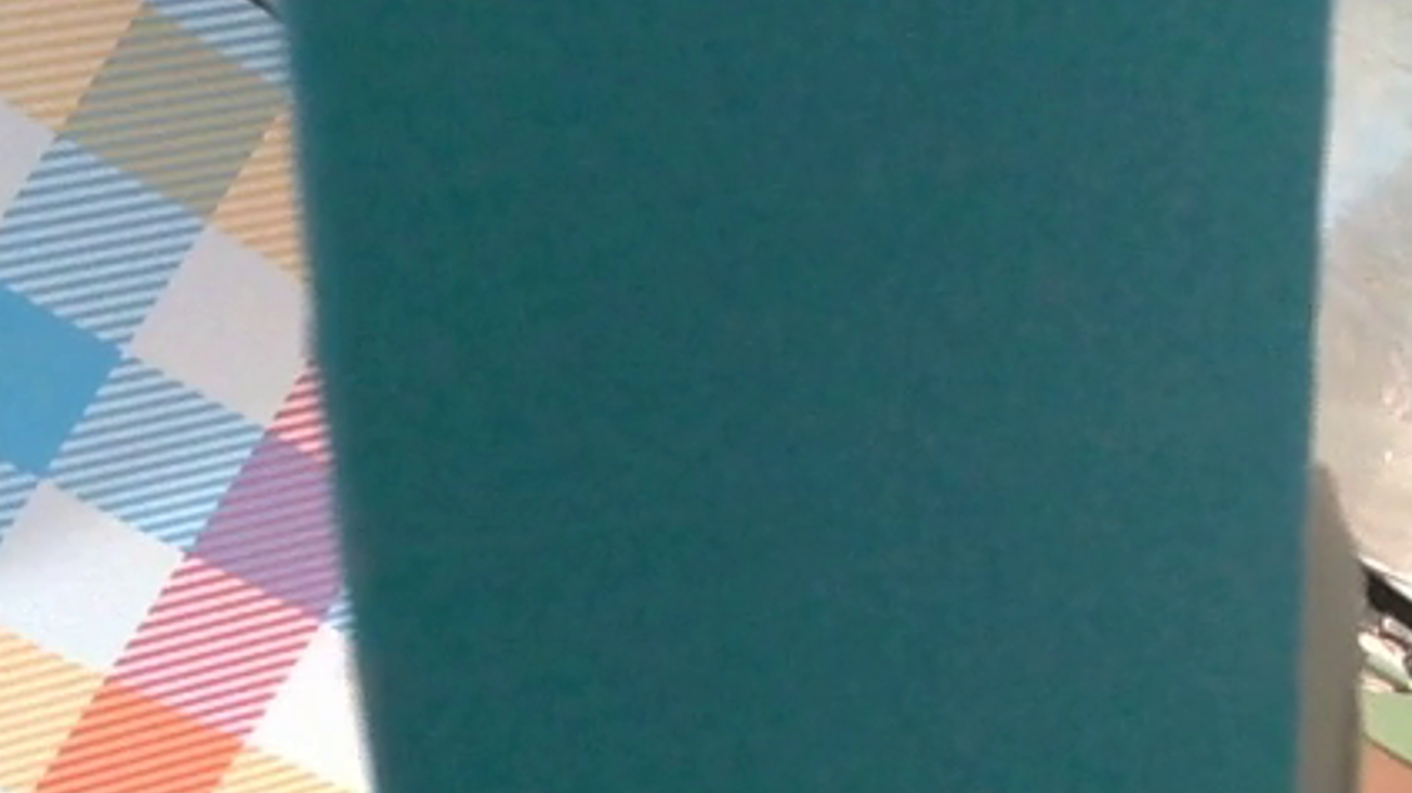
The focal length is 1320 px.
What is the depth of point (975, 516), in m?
0.050
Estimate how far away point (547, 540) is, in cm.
4.9
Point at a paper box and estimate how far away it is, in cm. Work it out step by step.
Position in the image: (814, 346)
Endpoints: (333, 417), (1310, 403)
Span in pixels = √((1310 - 333)² + (417 - 403)²) = 977 px
True span ≈ 3.7 cm
Distance = focal length · true span / span in pixels = 1320 · 3.7 / 977 = 5.0 cm
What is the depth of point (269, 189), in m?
0.753
